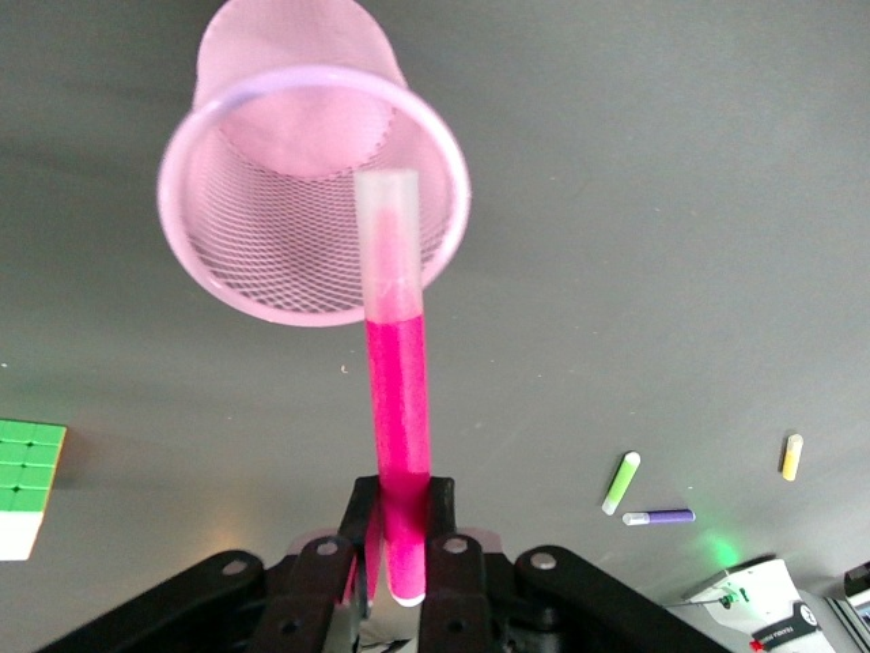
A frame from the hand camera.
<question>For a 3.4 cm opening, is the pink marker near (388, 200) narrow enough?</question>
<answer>yes</answer>
